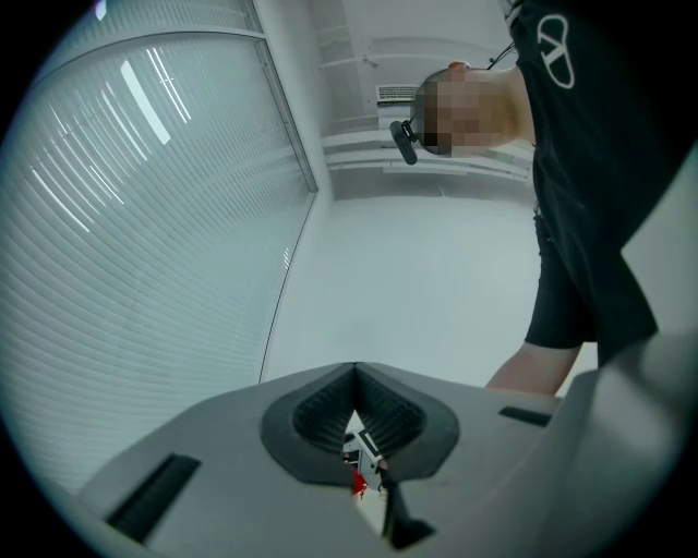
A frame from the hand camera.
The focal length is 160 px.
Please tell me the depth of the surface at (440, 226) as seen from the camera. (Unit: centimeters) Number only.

109.9

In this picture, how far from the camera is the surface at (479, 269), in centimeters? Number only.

89.8

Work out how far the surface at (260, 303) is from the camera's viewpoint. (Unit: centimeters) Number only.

64.6

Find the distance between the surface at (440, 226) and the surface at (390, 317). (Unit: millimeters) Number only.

786

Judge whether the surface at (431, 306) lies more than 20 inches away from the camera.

yep

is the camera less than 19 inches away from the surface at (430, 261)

nope

